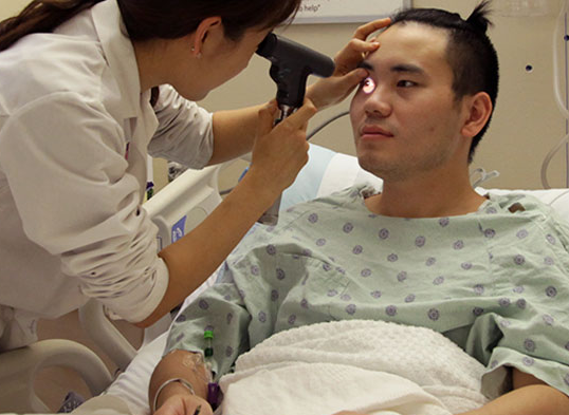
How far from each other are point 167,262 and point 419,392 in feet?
1.62

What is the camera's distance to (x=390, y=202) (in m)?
1.93

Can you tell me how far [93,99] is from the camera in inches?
53.6

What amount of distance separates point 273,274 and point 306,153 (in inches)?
13.8

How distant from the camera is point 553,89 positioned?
2864 millimetres

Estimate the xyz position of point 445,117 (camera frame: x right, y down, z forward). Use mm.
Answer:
(348, -194, 1850)

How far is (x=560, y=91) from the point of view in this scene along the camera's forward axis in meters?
2.86

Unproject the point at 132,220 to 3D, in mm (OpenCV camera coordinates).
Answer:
(-251, 21, 1433)

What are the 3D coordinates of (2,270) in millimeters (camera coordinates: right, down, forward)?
(-500, 113, 1542)

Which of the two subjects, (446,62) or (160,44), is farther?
(446,62)

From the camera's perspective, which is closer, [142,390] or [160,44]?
[160,44]

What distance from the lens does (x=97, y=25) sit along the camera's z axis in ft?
4.79

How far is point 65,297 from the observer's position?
5.36 ft

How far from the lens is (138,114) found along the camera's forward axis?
1548 millimetres

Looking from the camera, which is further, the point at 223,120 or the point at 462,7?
the point at 462,7

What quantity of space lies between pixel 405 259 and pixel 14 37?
874 mm

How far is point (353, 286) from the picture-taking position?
5.74 ft

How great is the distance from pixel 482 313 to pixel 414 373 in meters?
0.23

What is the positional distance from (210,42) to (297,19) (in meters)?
1.76

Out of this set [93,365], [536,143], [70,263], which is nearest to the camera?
[70,263]

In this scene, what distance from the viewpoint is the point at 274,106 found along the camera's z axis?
5.49 feet

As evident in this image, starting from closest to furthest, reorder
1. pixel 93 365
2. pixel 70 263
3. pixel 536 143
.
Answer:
pixel 70 263, pixel 93 365, pixel 536 143

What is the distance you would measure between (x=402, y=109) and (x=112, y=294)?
2.45 feet
